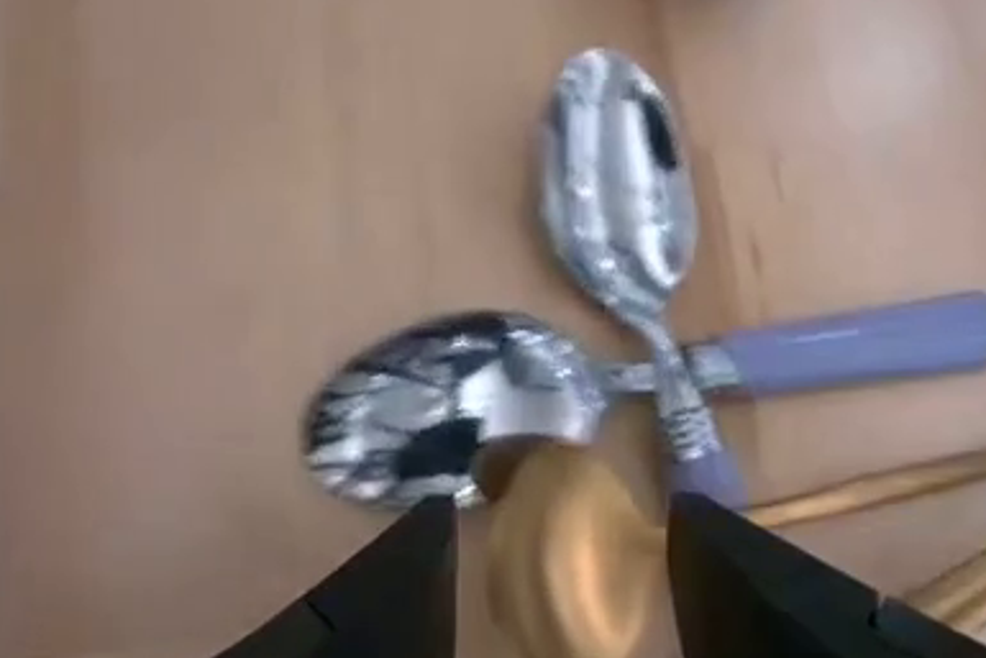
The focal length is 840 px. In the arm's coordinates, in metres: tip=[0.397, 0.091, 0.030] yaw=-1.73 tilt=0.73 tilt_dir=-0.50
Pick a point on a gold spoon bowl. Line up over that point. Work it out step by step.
Gold spoon bowl: at (564, 567)
Going straight down, the gripper lands at: (524, 542)
Offset right in the picture ≈ 0.006 m
Offset up in the picture ≈ -0.003 m
Picture right, in the arm's axes = (cos(yaw), sin(yaw)) = (cos(-1.73), sin(-1.73)) = (-0.159, -0.987)
Picture up, in the arm's axes = (-sin(yaw), cos(yaw)) = (0.987, -0.159)
Move = offset right * picture right + offset up * picture up = 0.006 * (-0.159, -0.987) + (-0.003) * (0.987, -0.159) = (-0.004, -0.005) m
Goal = tip + move = (0.397, 0.091) + (-0.004, -0.005) = (0.393, 0.086) m
Length of the move = sqrt((-0.004)^2 + (-0.005)^2) = 0.006 m
Lined up to begin with (within 0.02 m)? 0.006 < 0.02, so yes
